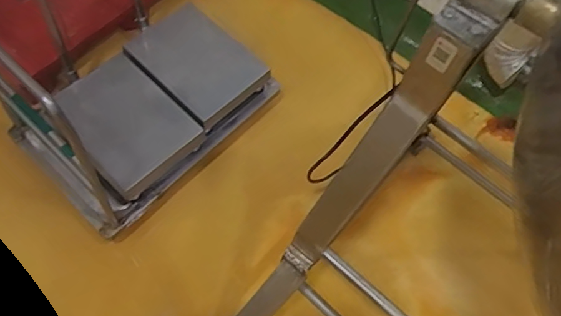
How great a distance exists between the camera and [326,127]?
67.49 inches

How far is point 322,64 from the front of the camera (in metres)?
2.121

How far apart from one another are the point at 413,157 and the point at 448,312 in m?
0.570

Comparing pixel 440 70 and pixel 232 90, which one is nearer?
pixel 440 70

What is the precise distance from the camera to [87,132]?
139.5cm

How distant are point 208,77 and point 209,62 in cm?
9.0

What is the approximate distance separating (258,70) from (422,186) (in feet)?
2.670

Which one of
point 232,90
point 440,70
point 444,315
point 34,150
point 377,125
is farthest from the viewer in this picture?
point 232,90

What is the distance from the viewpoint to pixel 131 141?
148.1cm

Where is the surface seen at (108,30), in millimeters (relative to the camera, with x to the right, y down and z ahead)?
(-642, -476, 1718)

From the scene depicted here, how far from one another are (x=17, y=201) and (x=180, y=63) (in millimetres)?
722

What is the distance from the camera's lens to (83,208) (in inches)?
55.91

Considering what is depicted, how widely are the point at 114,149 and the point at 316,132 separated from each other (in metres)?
0.705

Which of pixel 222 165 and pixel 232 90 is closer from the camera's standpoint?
pixel 222 165

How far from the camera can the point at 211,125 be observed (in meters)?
1.552

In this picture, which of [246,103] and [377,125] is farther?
[246,103]

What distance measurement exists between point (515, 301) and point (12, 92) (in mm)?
1582

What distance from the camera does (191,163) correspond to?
1.584 metres

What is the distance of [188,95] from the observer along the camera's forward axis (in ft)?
6.093

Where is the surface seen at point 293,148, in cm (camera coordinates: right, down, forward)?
(4.6, -3.5, 170.6)

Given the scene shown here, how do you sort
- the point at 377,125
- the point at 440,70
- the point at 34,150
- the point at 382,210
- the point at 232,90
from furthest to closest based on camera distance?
the point at 232,90 → the point at 382,210 → the point at 34,150 → the point at 377,125 → the point at 440,70

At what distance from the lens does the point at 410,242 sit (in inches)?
65.33

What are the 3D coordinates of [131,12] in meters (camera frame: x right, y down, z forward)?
(-0.554, -0.543, 1.722)
